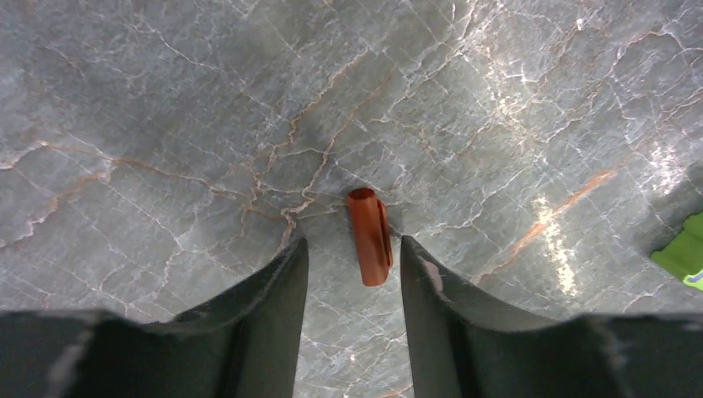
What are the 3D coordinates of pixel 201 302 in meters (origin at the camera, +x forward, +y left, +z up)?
(0.161, 0.070, -0.046)

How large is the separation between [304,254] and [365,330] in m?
0.064

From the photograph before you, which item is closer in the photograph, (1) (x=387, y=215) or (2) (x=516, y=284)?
(1) (x=387, y=215)

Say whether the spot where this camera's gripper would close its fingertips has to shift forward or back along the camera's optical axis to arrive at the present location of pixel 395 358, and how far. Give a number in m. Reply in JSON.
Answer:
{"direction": "forward", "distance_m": 0.041}

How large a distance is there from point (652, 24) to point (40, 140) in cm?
21.5

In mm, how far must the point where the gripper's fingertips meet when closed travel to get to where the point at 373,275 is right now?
17

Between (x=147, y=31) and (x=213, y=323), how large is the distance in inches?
3.72

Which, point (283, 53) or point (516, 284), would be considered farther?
point (516, 284)

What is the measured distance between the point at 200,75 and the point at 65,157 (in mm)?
58

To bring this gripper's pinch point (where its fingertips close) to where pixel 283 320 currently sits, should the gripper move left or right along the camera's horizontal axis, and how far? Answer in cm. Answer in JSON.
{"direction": "left", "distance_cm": 1.9}

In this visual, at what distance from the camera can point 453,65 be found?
0.404ft

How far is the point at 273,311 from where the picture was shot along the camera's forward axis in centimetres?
8.8

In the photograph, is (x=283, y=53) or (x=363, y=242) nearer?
(x=283, y=53)

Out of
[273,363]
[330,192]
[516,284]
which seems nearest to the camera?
[273,363]

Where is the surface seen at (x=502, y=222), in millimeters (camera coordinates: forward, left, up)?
(156, -64, -10)

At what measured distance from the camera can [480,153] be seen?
0.140 metres

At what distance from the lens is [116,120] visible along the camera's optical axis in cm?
12.1

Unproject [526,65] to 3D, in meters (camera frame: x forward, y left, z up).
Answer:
(0.126, -0.060, 0.047)

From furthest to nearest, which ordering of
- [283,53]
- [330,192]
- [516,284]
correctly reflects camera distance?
[516,284] > [330,192] > [283,53]

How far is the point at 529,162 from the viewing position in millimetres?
143

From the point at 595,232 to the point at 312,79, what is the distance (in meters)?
0.143

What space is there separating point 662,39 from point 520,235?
8.8cm

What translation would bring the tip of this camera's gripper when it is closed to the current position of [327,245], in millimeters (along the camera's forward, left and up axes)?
(3, 11, 0)

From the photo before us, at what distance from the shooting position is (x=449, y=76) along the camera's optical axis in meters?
0.125

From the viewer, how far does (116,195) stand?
134mm

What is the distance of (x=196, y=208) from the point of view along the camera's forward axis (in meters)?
0.139

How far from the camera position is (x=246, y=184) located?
0.136 m
